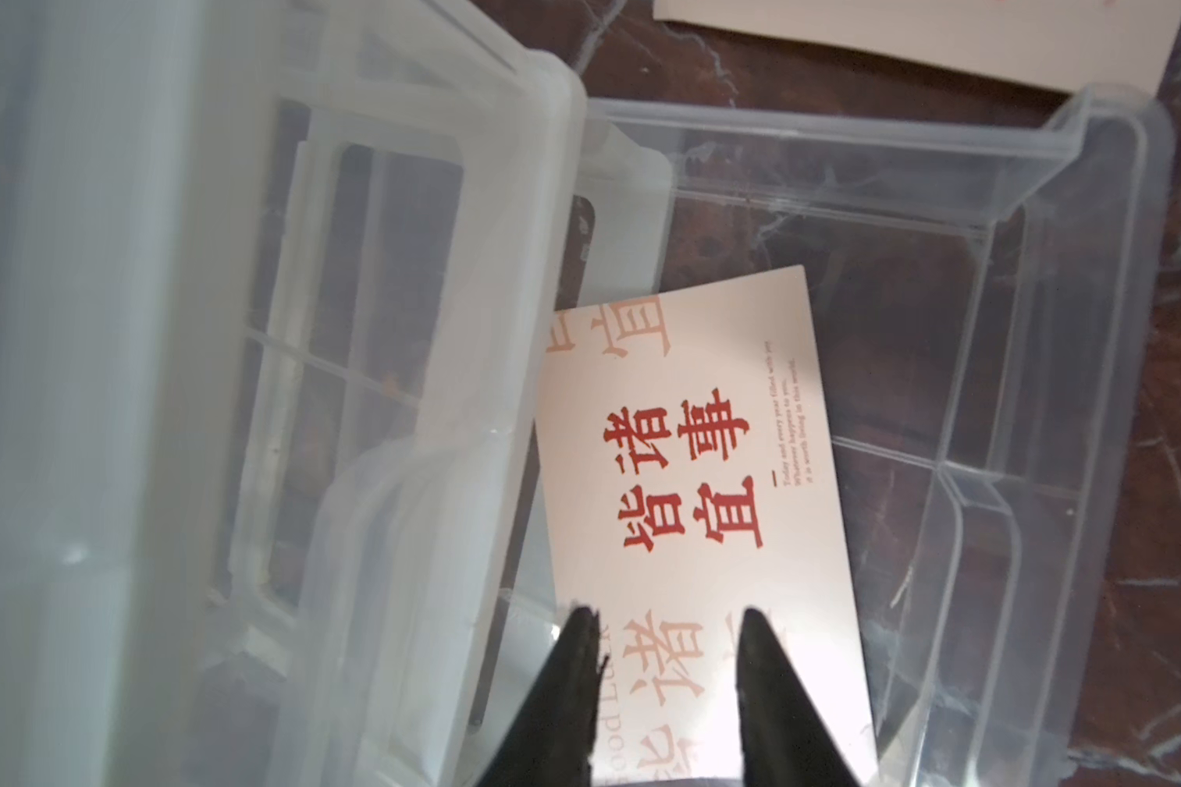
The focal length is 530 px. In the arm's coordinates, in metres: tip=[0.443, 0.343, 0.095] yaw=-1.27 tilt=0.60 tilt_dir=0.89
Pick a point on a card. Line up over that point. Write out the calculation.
Card: pixel (688, 471)
Where the gripper would land: (748, 512)
Offset right in the image ≈ -0.019 m
Offset up in the image ≈ 0.010 m
Image right, in the arm's axes = (cos(yaw), sin(yaw)) = (cos(-1.27), sin(-1.27)) = (0.296, -0.955)
Image up, in the arm's axes = (-sin(yaw), cos(yaw)) = (0.955, 0.296)
Move = offset right · image right + offset up · image up = -0.019 · (0.296, -0.955) + 0.010 · (0.955, 0.296) = (0.004, 0.021) m
Target = tip + move = (0.443, 0.343) + (0.004, 0.021) = (0.447, 0.364) m
Length of the move = √(0.004² + 0.021²) = 0.021 m
Already lined up (within 0.02 m)? 0.021 ≥ 0.02, so no
